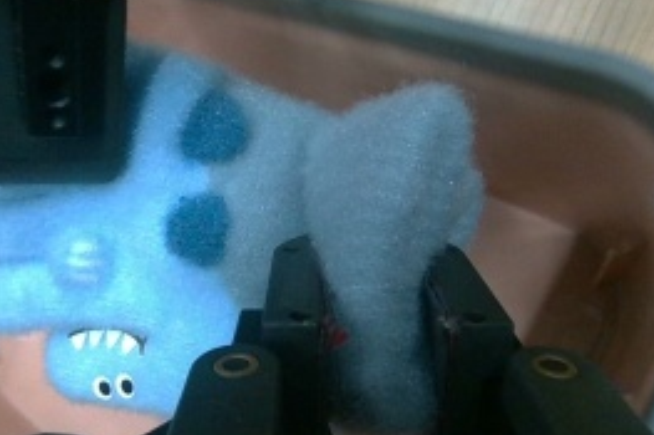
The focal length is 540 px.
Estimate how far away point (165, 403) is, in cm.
10.1
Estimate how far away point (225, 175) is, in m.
0.101
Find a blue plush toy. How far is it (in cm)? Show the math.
Location: (120, 264)
Endpoints: (83, 398), (160, 54)
Size in the image = sqrt((160 - 83)**2 + (398 - 54)**2) = 353 px
Real size ~ 7.2 cm
Distance from the camera = focal length * real size / size in the image = 540 * 7.2 / 353 = 11.0 cm
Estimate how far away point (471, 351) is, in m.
0.075
